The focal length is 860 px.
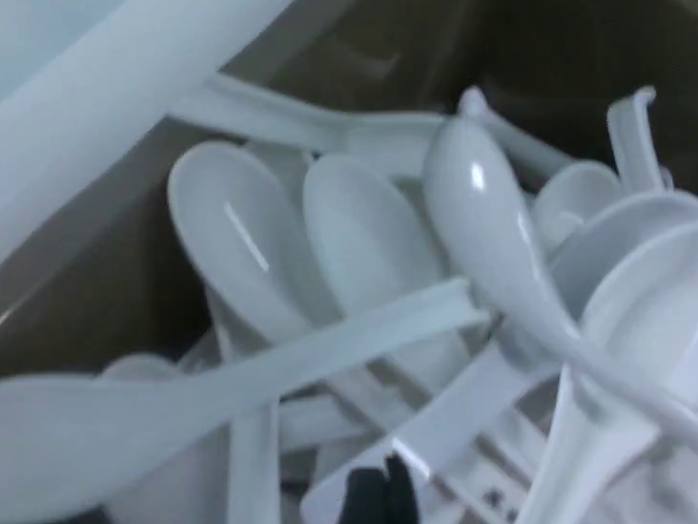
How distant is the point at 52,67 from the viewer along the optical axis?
0.182 metres

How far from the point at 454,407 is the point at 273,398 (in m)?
0.047

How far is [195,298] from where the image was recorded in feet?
0.879

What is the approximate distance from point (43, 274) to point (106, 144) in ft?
0.126

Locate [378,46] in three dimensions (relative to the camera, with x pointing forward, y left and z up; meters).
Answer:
(0.285, -0.009, 0.070)

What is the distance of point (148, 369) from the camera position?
22.8 centimetres

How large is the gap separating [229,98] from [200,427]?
84 mm

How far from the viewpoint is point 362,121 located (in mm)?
266

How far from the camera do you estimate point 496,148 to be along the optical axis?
9.84 inches

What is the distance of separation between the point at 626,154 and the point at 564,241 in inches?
1.97

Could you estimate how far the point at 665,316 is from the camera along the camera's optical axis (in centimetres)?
23.3

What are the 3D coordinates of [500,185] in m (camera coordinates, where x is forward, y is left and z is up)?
(0.241, -0.042, 0.021)

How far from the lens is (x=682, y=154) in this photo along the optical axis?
0.307m

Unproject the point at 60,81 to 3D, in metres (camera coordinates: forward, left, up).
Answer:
(0.181, 0.060, 0.037)

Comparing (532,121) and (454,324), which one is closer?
(454,324)

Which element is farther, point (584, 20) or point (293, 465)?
point (584, 20)

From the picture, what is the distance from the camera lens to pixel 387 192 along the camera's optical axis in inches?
9.56

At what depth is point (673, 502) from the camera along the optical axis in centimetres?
23.2

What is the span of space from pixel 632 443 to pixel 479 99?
153mm

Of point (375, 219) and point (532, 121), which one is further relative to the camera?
point (532, 121)

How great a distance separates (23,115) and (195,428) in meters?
0.084
